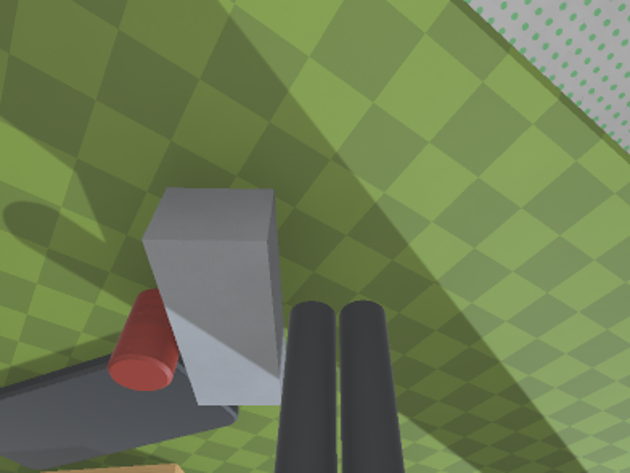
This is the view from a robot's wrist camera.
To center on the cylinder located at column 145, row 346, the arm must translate left.
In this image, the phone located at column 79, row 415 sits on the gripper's left.
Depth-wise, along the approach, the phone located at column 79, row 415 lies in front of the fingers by 4 centimeters.
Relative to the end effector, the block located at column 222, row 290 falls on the left.
